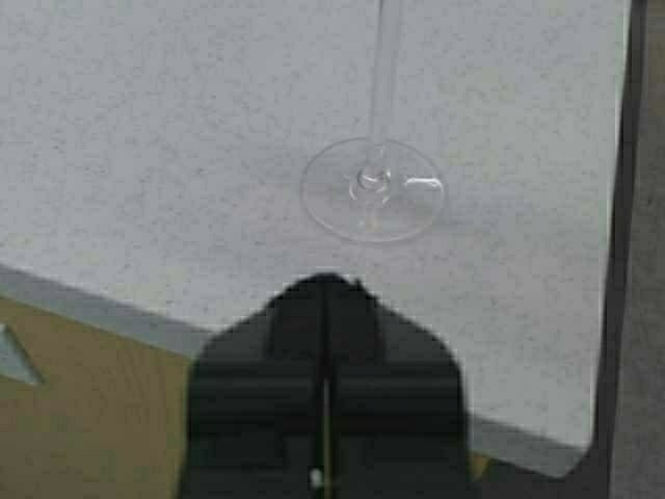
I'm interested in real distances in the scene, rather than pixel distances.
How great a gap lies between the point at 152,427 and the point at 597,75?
0.35m

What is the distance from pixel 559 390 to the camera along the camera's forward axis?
0.852 feet

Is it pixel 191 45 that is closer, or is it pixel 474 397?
pixel 474 397

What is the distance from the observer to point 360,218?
31.5 cm

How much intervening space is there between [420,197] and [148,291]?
130mm

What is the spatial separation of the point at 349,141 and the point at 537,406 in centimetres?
16.2

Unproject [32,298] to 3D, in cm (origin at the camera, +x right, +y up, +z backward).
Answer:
(-14.1, -1.4, -32.0)

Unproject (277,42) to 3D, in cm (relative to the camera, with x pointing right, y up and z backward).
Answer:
(-3.4, 13.3, -40.3)

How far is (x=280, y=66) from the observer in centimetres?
38.9

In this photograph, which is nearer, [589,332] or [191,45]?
[589,332]

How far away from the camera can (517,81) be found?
378 mm

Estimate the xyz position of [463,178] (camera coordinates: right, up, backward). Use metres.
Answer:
(0.062, 0.044, -0.331)

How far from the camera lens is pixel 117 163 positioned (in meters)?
0.34

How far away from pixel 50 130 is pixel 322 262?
16.7 centimetres

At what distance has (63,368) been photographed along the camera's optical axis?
0.43m

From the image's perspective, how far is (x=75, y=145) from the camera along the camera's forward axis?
1.147 feet

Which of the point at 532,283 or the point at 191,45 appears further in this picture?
the point at 191,45

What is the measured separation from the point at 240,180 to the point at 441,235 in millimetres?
100

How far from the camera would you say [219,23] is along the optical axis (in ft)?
1.36

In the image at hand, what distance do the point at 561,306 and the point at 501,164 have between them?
0.09 m

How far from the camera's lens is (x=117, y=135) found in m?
0.35
